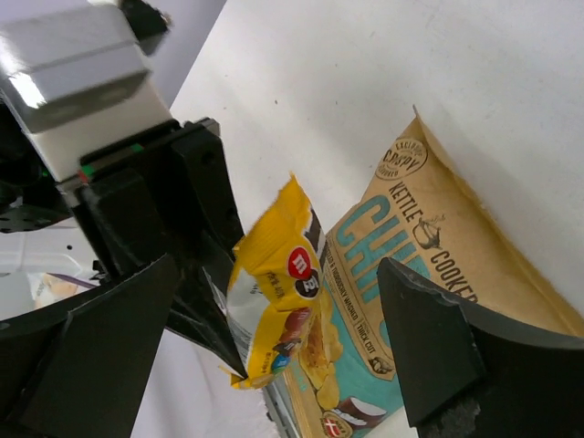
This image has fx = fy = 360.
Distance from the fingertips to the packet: 1.3 cm.
